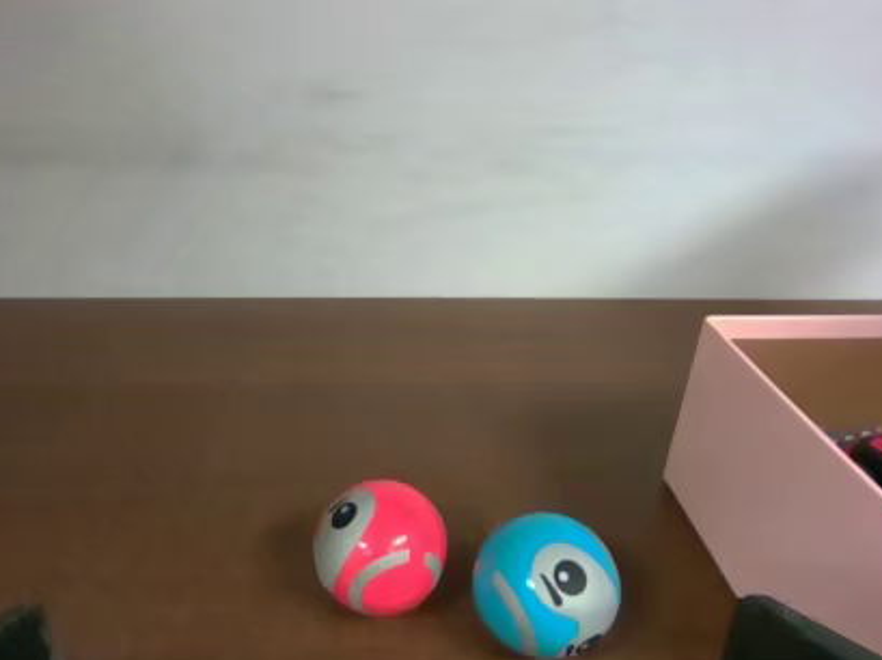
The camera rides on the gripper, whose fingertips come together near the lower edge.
remaining stroke from the gripper tips to the blue ball ... 13.7 cm.
the blue ball L-R distance from jaws ... 5.7 cm right.
